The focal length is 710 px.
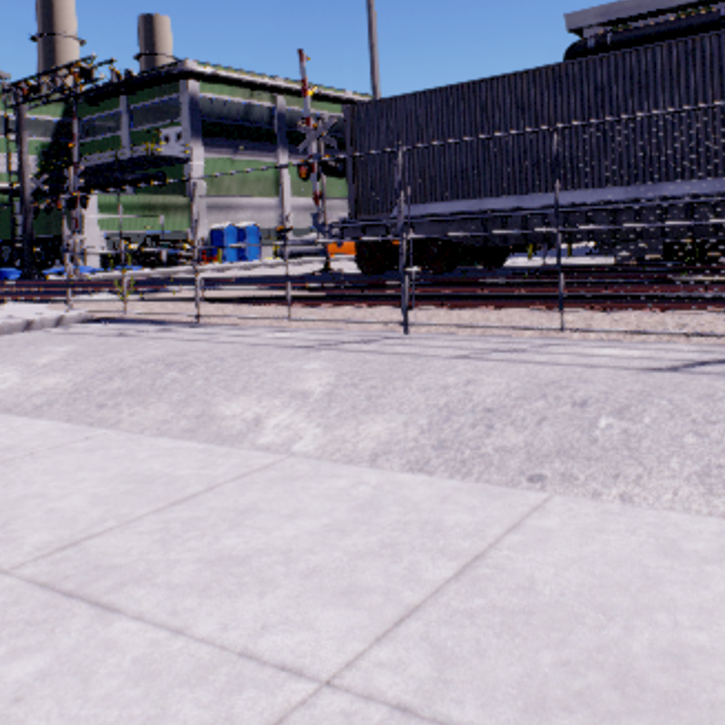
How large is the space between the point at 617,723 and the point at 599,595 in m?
0.51

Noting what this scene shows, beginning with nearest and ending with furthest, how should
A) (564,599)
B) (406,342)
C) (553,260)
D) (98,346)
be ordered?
(564,599), (406,342), (98,346), (553,260)

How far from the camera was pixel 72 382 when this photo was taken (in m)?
8.40

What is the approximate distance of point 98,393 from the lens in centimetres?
775

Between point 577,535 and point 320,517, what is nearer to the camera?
point 577,535

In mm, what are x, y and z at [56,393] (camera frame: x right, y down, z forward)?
(-3019, 226, 8136)

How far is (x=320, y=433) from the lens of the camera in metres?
5.48

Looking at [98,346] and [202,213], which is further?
[202,213]

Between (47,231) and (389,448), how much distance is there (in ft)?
174

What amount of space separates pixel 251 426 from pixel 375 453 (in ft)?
4.47

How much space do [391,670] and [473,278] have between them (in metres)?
13.0

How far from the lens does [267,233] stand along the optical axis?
59.5 m

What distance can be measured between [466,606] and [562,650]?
1.08ft

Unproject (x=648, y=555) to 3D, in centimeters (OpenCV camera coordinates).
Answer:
(88, 58, 215)

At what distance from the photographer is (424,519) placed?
264 centimetres

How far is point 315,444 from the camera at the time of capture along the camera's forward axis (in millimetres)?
5352

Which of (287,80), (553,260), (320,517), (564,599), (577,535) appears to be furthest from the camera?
(287,80)

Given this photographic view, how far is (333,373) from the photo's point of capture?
21.3 feet

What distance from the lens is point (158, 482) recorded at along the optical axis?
343cm

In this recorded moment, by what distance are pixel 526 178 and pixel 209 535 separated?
455 inches

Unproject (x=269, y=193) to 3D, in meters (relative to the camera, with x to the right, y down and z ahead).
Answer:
(-7.31, -14.02, 59.07)

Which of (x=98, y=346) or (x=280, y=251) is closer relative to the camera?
(x=98, y=346)

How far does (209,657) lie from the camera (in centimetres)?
198
